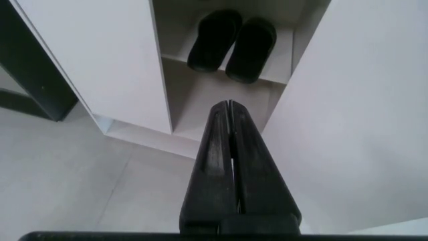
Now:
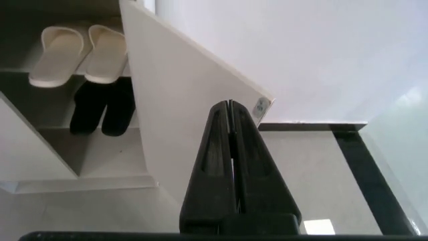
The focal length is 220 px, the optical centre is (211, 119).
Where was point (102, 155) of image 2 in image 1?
[203, 114]
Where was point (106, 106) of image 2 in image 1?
[234, 43]
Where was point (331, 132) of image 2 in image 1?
out of view
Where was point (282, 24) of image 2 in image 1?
out of view
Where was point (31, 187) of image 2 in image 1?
[125, 132]
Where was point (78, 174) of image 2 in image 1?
[173, 128]
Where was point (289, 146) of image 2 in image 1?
out of view
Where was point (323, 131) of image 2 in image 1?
out of view
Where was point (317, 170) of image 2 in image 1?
out of view
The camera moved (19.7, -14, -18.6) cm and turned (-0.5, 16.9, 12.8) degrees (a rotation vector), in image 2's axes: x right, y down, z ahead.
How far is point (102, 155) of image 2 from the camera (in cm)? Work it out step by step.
Match in image 1: (203, 114)
Lens distortion: small
With the camera's turn undone = (203, 114) rotated by (0.5, -16.9, -12.8) degrees = (135, 121)
Disparity in y = 121 − 155 = -34 px
Pixels from centre = 121 − 119 = 2 px
Depth = (focal length × move down − pixels from centre × move ahead) ÷ disparity = (220 × (-14) − 2 × (-18.6)) ÷ (-34) = (-3080 − (-37.2)) ÷ (-34) = -3042.8 ÷ (-34) = 89.5 cm
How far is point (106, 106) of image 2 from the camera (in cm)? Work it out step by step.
Match in image 1: (234, 43)
Lens distortion: small
With the camera's turn undone = (234, 43) rotated by (0.5, -16.9, -12.8) degrees = (151, 43)
Disparity in y = 43 − 106 = -63 px
Pixels from centre = 43 − 119 = -76 px
Depth = (focal length × move down − pixels from centre × move ahead) ÷ disparity = (220 × (-14) − (-76) × (-18.6)) ÷ (-63) = (-3080 − 1413.6) ÷ (-63) = -4493.6 ÷ (-63) = 71.3 cm
